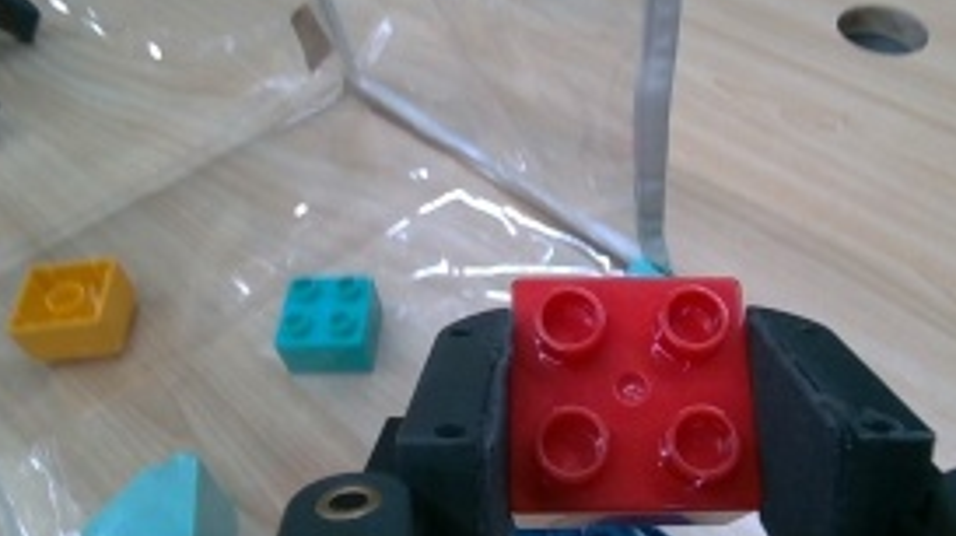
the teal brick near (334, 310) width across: 0.034m
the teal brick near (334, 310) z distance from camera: 0.276m
